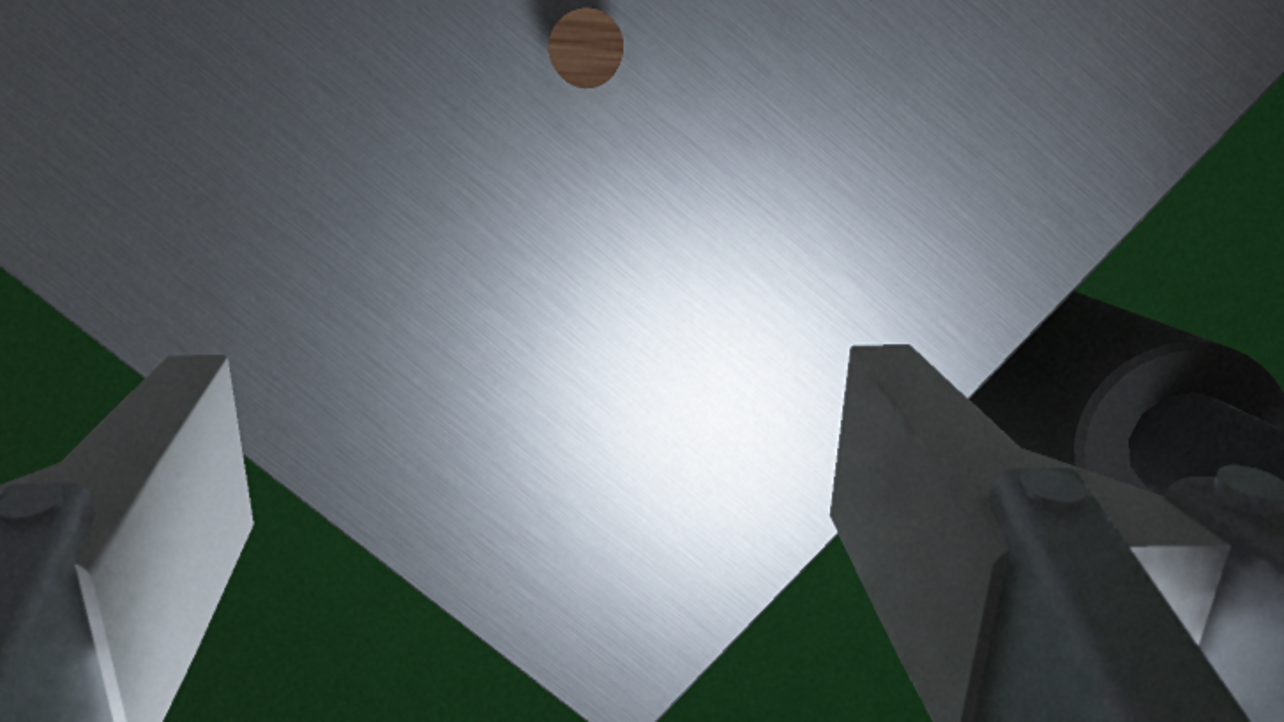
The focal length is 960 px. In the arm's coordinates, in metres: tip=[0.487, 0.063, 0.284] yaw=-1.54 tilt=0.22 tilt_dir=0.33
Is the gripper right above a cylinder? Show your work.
Cylinder: at (587, 48)
Where the gripper would land: (582, 199)
Gap right in the image ≈ 0.003 m
Gap up in the image ≈ 0.062 m
Image right, in the arm's axes = (cos(yaw), sin(yaw)) = (cos(-1.54), sin(-1.54)) = (0.031, -1.000)
Image up, in the arm's axes = (-sin(yaw), cos(yaw)) = (1.000, 0.031)
Move = gap right · image right + gap up · image up = 0.003 · (0.031, -1.000) + 0.062 · (1.000, 0.031) = (0.062, -0.001) m
New position = tip + move = (0.487, 0.063) + (0.062, -0.001) = (0.549, 0.062) m
Length of the move = √(0.062² + (-0.001)²) = 0.062 m
Lined up (within 0.02 m)? 0.062 ≥ 0.02, so no
